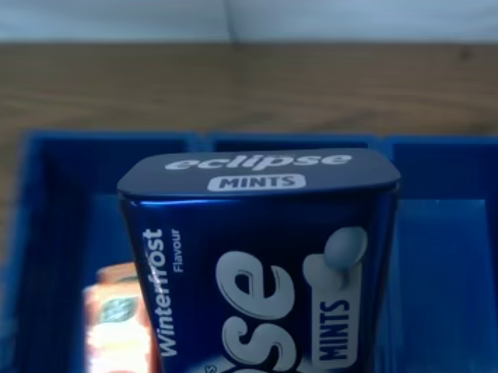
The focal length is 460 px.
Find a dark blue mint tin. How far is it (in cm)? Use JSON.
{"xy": [255, 239], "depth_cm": 5.9}
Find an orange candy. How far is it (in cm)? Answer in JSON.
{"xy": [114, 347], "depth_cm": 25.1}
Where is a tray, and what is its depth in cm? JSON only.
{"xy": [480, 154], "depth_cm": 26.5}
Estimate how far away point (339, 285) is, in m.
0.06
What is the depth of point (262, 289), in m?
0.06
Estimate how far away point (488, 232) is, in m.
0.32
